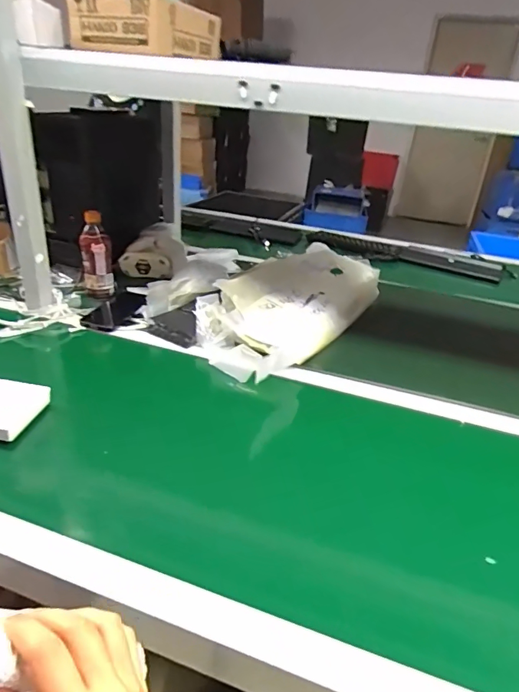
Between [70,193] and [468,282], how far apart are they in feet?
4.151

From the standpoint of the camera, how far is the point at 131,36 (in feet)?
3.194

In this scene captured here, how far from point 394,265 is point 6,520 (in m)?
1.380

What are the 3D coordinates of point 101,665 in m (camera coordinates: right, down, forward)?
(-0.089, 0.179, 0.260)

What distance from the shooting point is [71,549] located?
0.481 meters

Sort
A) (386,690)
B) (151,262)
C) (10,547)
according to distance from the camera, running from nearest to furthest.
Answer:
(386,690) → (10,547) → (151,262)

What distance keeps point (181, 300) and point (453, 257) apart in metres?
1.011

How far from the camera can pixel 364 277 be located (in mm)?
1110

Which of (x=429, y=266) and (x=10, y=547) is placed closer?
(x=10, y=547)

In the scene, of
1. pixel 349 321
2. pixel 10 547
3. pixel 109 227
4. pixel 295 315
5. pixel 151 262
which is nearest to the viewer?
pixel 10 547

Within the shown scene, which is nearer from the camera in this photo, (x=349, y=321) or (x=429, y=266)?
(x=349, y=321)

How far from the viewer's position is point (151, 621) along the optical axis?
1.371ft

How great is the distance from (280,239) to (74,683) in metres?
1.606

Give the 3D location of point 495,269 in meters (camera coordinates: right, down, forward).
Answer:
(0.749, -0.244, 1.473)

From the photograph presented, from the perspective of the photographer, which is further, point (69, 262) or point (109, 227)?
point (109, 227)

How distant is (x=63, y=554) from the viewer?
477 millimetres

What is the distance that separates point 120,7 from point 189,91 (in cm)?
44.1

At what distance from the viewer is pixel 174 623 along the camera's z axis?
1.365ft

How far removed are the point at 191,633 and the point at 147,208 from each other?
1.269 metres

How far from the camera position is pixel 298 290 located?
0.956 m

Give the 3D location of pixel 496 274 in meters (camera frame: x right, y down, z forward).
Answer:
(0.752, -0.226, 1.475)

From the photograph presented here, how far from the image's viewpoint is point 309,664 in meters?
0.395

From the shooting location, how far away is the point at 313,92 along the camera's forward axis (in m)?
0.632
